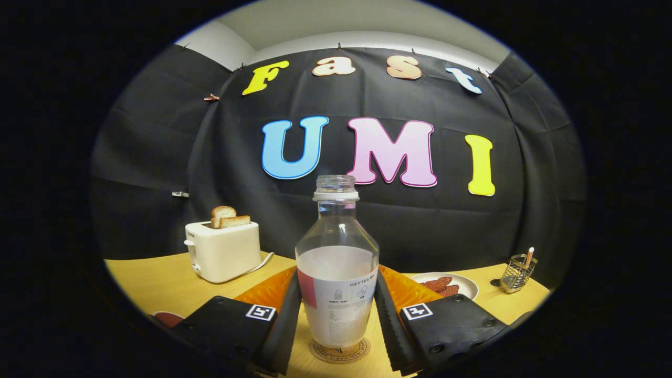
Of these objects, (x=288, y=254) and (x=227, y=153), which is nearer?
(x=288, y=254)

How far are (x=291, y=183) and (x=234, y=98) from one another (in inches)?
33.43

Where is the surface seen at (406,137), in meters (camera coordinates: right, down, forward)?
(0.252, -0.258, 0.593)

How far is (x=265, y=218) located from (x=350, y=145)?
0.493 metres

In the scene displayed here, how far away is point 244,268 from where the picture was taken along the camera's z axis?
1.276 feet

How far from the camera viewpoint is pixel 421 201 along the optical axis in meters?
0.575

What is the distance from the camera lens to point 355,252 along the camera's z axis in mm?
100

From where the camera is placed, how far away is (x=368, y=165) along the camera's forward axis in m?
0.617

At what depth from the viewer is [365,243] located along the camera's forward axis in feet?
0.349

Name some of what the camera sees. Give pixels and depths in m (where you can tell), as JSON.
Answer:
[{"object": "cork-like coaster", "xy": [339, 352]}, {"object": "bottle", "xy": [337, 262], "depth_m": 0.096}]

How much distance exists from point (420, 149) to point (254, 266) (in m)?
0.730

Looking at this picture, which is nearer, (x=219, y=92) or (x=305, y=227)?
(x=305, y=227)

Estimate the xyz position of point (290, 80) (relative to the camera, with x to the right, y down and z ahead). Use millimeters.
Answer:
(-275, -727, 711)

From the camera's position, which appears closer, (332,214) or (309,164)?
(332,214)

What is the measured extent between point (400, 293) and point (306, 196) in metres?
0.599

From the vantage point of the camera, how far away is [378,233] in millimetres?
601

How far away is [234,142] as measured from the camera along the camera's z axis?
0.753 metres

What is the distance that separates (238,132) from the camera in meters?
0.752
